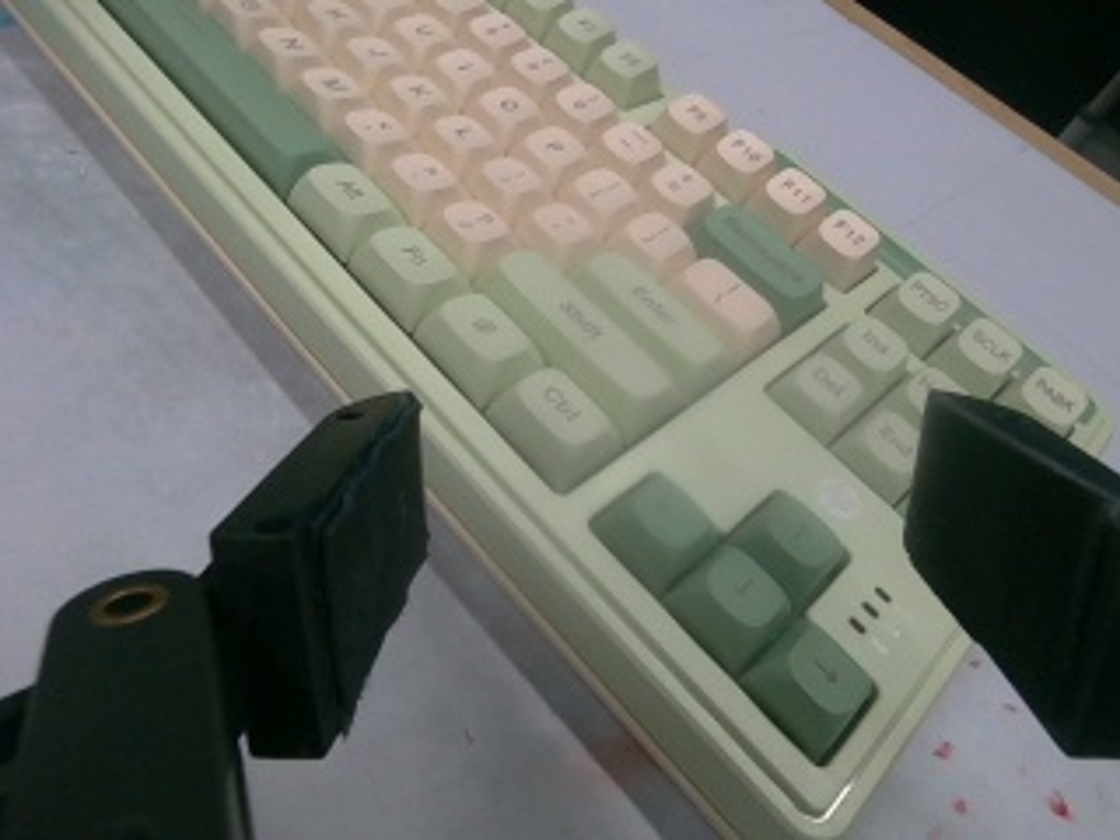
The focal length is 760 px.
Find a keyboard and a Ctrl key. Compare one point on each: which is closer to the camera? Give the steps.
Keyboard: pixel (533, 246), depth ≈ 17.8 cm
Ctrl key: pixel (544, 414), depth ≈ 14.5 cm
Compare the depths: 14.5 < 17.8
Answer: Ctrl key
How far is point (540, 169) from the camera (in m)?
0.19
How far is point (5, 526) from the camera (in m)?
0.13
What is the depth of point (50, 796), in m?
0.05
